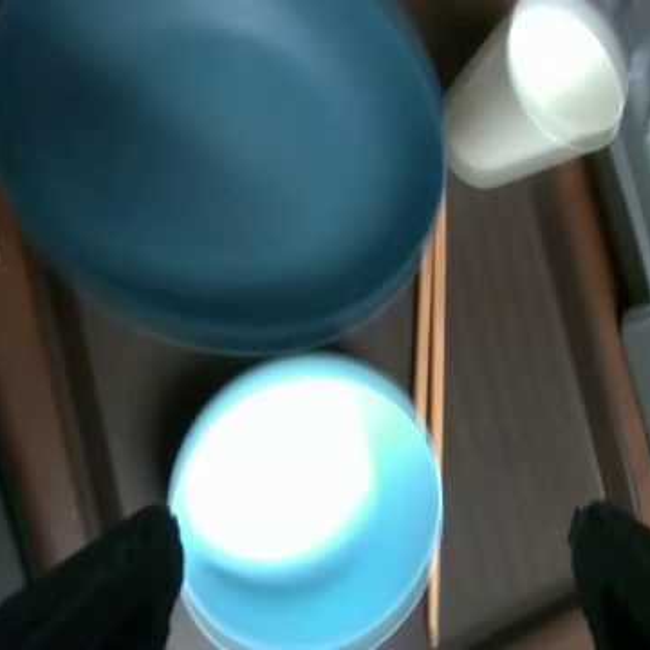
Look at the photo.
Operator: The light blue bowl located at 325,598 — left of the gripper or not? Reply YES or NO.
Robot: YES
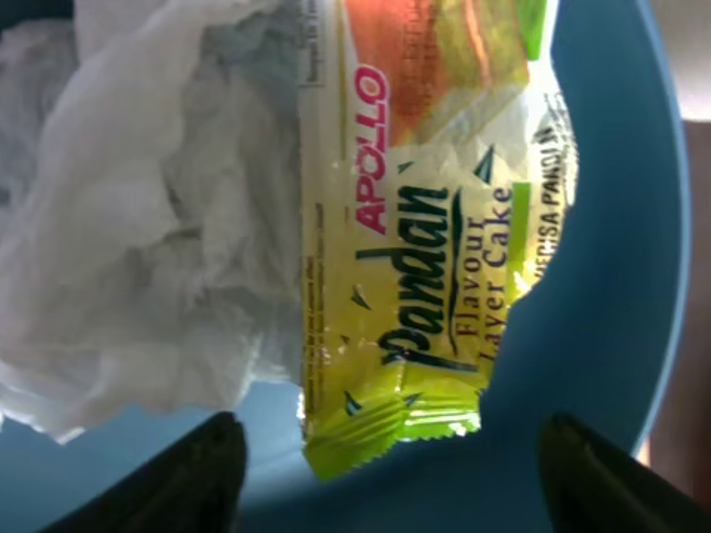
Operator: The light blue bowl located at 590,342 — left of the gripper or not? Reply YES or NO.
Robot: NO
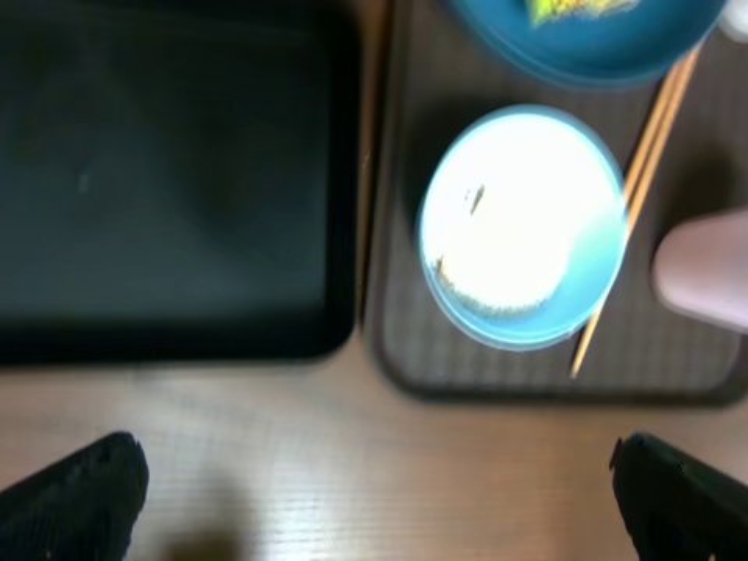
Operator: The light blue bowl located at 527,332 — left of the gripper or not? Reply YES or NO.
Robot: NO
